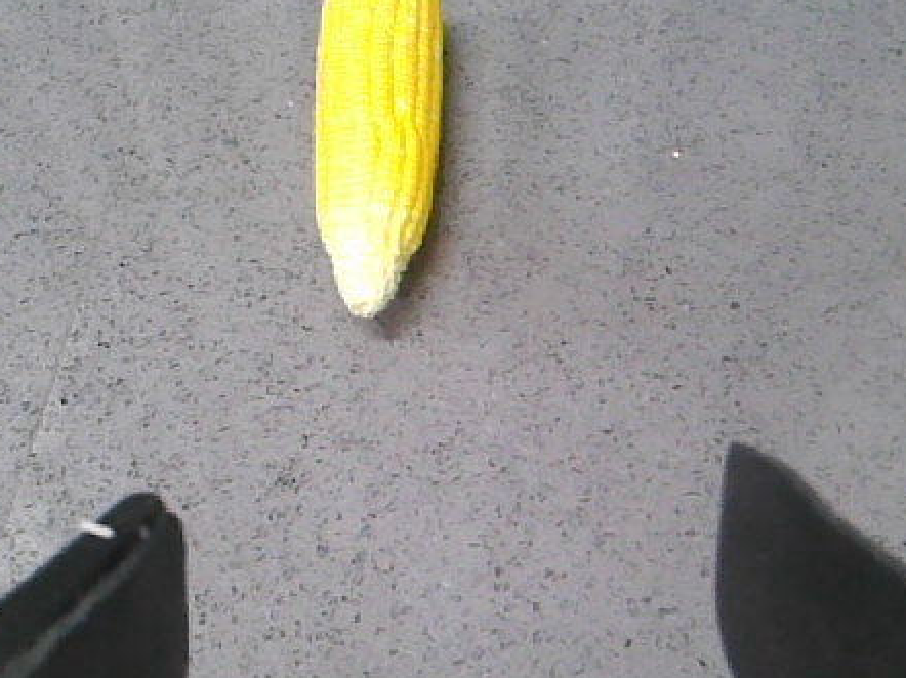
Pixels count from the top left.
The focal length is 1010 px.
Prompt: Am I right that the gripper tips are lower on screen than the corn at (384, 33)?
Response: Yes.

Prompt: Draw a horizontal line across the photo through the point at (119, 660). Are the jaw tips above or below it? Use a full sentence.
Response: In the photo, the jaw tips are above the point at (119, 660).

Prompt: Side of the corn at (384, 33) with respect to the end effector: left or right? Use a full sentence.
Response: In the photo, the corn at (384, 33) is found to the left of the gripper.

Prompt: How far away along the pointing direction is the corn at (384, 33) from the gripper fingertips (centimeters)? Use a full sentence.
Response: Measured along the approach axis, the fingertips are short of the corn at (384, 33) by 30.3 cm.

